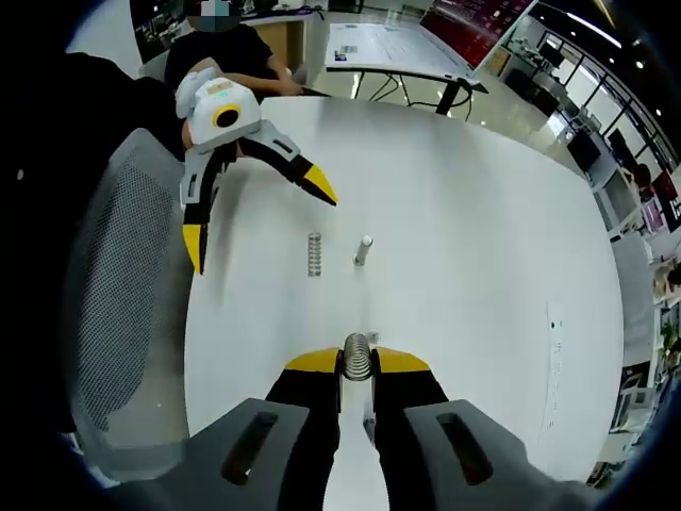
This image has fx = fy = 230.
Q: Is the surface at x=245, y=344 less than 0.3 metres from the camera? Answer in JSON.
A: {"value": true}
Q: Looking at this photo, what's the depth of the surface at x=384, y=323, in meters? Answer in JSON.
A: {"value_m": 0.252}
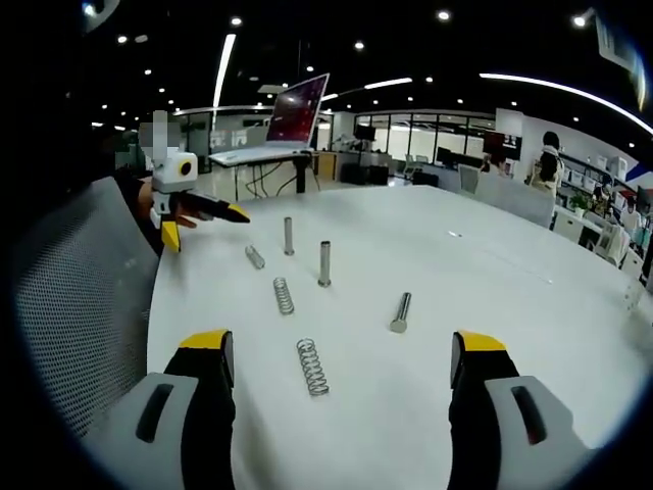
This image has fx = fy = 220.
Q: Is the surface at x=290, y=282 less than 0.2 metres from the camera? Answer in JSON.
A: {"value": false}
Q: Looking at this photo, what's the depth of the surface at x=514, y=303, in meters? Answer in JSON.
A: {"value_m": 0.224}
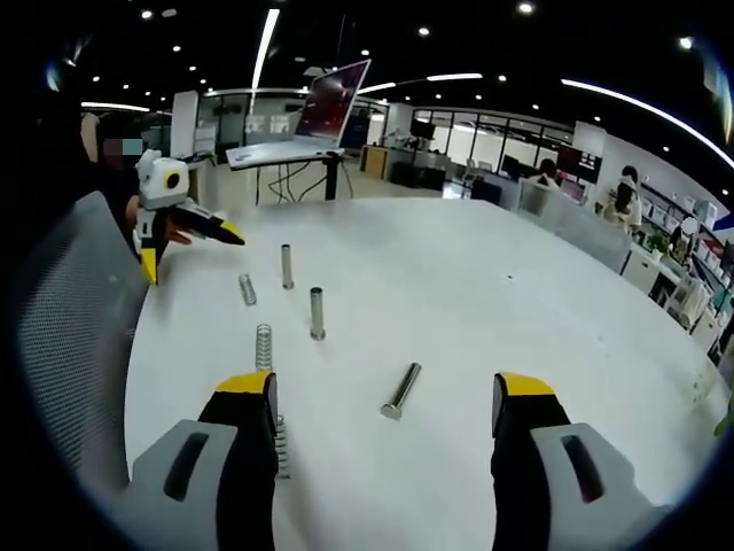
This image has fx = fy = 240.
Q: Is the surface at x=496, y=210 less than 2 metres from the camera? Answer in JSON.
A: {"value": true}
Q: Looking at this photo, what's the depth of the surface at x=432, y=156, in meters? Answer in JSON.
A: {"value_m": 4.562}
